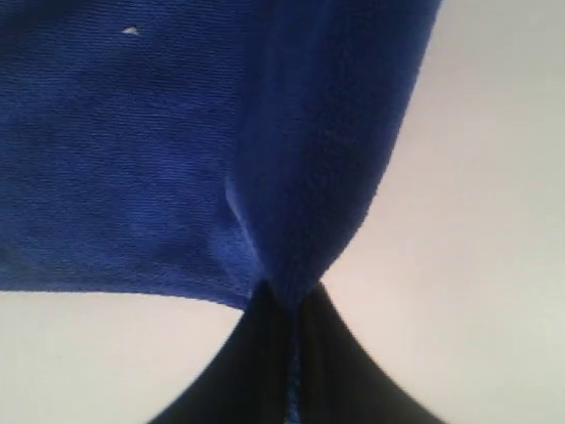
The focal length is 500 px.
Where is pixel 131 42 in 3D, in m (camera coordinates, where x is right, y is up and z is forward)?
(-0.054, 0.060, 0.176)

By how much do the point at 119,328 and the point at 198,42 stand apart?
12.6 centimetres

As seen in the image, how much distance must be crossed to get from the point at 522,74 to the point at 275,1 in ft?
0.32

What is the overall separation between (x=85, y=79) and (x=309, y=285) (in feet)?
0.40

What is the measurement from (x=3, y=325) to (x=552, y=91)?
24.5 centimetres

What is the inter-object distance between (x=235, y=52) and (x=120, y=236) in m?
0.08

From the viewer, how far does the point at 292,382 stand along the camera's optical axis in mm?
104

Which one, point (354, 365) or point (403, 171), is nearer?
point (354, 365)

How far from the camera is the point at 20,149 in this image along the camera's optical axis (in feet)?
0.62

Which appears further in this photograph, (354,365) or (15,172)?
(15,172)

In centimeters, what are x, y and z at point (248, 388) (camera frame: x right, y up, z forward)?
(-0.5, -2.6, 7.5)

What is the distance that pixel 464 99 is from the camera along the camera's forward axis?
0.19 m

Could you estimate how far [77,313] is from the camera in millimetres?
222

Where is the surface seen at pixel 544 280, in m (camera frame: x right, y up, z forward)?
(0.107, -0.028, 0.210)

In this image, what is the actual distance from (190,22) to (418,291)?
0.14m

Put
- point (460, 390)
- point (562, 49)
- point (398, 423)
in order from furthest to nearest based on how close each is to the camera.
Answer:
1. point (460, 390)
2. point (562, 49)
3. point (398, 423)

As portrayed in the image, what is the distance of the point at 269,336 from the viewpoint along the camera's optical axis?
0.09 m

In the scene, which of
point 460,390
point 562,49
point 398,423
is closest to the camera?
point 398,423

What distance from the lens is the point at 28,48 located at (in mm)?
175

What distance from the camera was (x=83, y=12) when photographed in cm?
17.2

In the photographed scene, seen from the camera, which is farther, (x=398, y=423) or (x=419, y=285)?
(x=419, y=285)

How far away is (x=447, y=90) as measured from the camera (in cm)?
19.3

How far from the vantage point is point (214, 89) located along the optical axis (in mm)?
184
